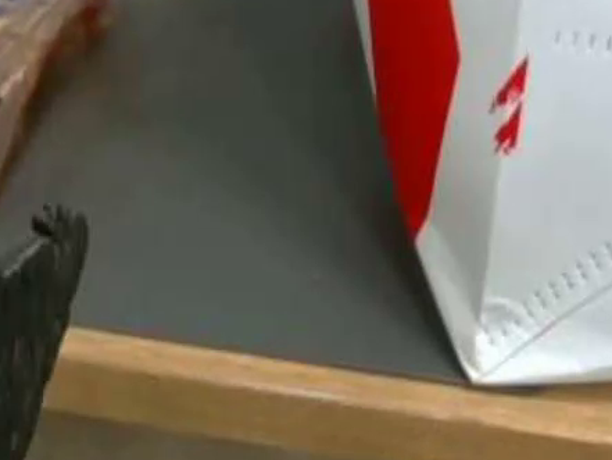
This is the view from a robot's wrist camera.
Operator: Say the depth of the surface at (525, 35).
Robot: 200 millimeters, roughly.
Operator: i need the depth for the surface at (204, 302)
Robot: About 276 millimeters from the camera.
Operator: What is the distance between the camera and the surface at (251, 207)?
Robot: The surface at (251, 207) sits about 319 millimeters away.
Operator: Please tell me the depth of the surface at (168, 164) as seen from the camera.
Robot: 340 millimeters from the camera.
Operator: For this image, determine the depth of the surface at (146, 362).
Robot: About 254 millimeters.
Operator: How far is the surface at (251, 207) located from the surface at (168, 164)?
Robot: That's roughly 51 millimeters.
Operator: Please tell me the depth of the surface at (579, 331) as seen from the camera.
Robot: The depth is 230 millimeters.
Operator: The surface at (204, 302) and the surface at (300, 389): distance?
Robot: It comes to 54 millimeters.
